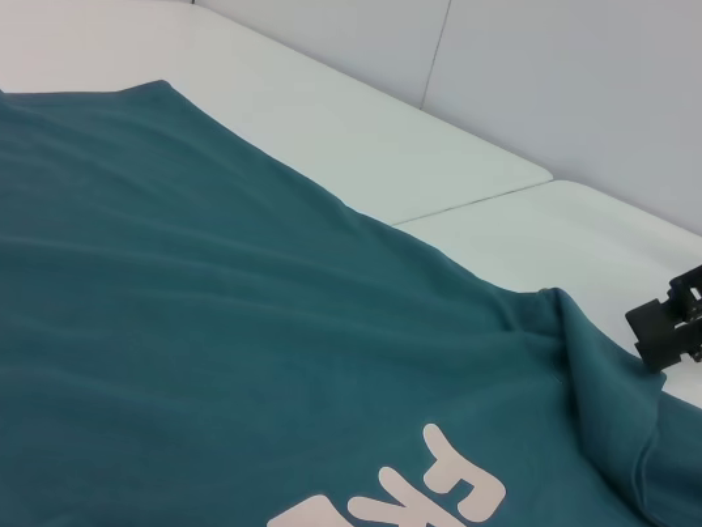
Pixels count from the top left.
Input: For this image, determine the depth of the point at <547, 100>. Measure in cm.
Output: 83.7
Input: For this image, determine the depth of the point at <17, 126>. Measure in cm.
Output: 57.5
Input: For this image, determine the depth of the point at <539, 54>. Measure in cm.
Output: 83.2
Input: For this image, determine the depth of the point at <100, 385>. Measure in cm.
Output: 34.7
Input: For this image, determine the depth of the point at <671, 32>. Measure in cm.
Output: 75.0
